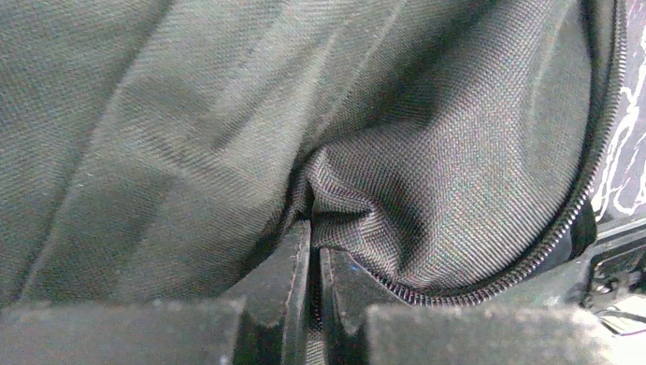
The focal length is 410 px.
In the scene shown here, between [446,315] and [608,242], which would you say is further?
[608,242]

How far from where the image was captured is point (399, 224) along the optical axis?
153 millimetres

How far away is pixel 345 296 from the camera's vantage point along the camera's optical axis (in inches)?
3.18

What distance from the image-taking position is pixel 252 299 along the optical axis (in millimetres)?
79

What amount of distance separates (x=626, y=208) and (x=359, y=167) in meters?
0.365

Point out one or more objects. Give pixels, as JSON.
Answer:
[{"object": "zipper", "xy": [576, 214]}]

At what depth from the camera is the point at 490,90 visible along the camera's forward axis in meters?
0.148

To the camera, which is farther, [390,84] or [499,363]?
[390,84]

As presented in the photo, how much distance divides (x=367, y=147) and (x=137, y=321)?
0.421 feet

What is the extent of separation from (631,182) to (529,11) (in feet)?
1.043

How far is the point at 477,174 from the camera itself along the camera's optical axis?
15.1cm

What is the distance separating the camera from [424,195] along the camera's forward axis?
0.147 meters

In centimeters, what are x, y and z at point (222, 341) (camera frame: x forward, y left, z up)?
(3.3, 0.8, -1.3)

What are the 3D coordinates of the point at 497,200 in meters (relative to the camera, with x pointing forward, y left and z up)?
(0.154, -0.067, -0.007)

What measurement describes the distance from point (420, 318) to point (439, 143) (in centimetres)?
12.4

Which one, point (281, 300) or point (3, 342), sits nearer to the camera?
point (3, 342)

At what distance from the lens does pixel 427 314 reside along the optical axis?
3.3cm

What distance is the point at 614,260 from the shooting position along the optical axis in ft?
1.307
